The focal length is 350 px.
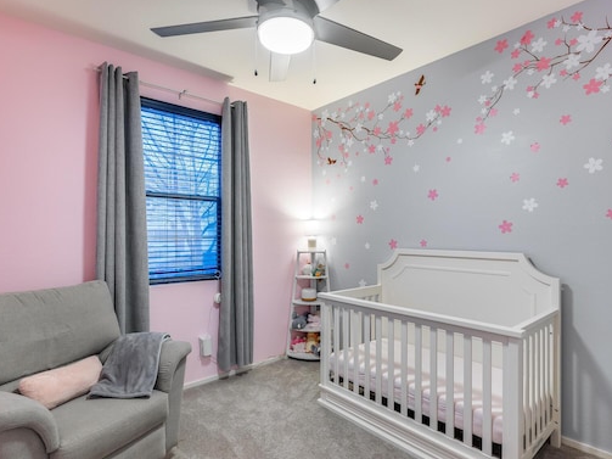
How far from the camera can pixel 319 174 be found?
3.68 m

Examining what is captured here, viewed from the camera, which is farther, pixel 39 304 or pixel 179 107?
pixel 179 107

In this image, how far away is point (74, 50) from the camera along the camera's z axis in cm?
242

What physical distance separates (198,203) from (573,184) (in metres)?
2.67

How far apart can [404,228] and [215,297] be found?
1.72 meters

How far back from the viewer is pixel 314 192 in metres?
3.74

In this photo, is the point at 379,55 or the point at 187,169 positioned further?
the point at 187,169

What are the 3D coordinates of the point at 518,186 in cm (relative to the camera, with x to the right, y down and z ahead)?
(137, -27, 223)

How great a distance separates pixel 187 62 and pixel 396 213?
6.71ft

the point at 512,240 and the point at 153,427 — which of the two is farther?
the point at 512,240

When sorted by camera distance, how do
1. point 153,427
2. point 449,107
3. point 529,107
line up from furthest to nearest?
point 449,107
point 529,107
point 153,427

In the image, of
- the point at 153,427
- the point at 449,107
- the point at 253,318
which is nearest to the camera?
the point at 153,427

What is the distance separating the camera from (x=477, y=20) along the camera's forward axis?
2.15 meters

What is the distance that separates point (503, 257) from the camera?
226cm

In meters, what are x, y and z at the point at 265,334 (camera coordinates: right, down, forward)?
(-0.38, 1.01, 3.41)

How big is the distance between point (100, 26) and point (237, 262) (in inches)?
74.7

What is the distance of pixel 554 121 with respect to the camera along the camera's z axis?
208 centimetres

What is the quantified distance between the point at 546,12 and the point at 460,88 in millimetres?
613

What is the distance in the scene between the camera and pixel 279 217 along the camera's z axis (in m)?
3.51

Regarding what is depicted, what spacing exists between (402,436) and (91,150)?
8.98 feet

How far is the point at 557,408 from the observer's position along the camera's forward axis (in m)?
2.01

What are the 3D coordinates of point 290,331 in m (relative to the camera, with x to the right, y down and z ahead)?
(-0.16, 1.04, 3.57)

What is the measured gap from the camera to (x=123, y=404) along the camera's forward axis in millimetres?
1744
